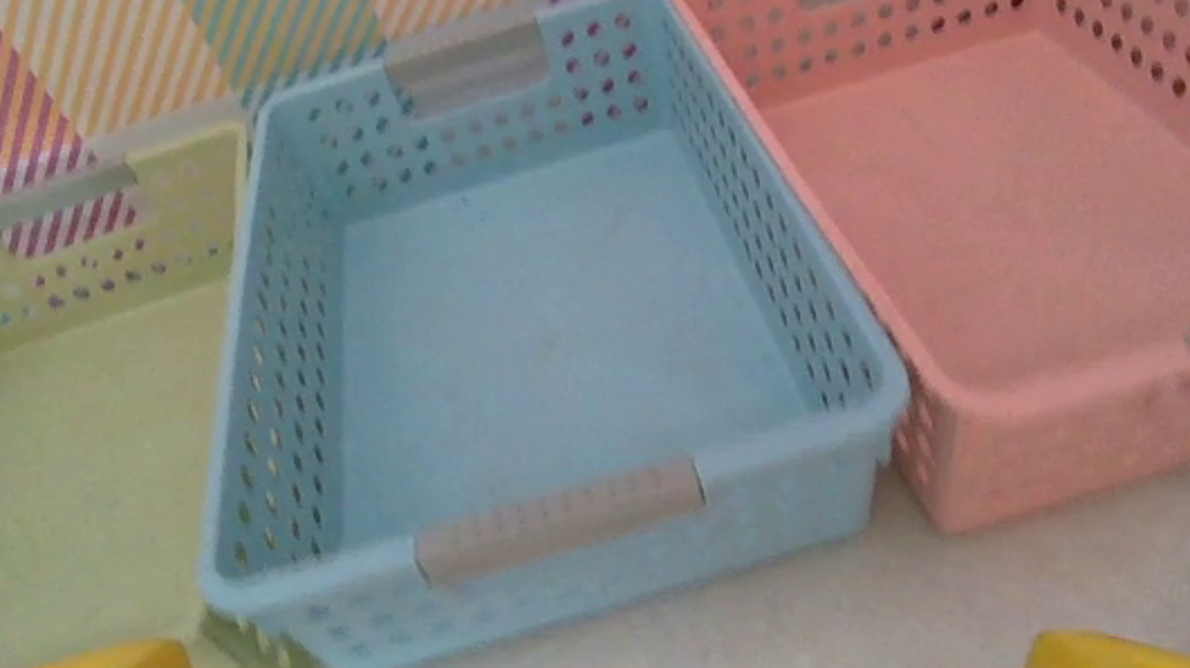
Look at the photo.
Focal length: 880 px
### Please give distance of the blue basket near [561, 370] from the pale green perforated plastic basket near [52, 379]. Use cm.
27.9 centimeters

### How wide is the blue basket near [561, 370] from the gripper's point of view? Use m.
0.206 meters

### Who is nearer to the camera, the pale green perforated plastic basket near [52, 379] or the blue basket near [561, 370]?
the blue basket

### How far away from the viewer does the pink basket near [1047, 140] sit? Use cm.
41.9 centimeters

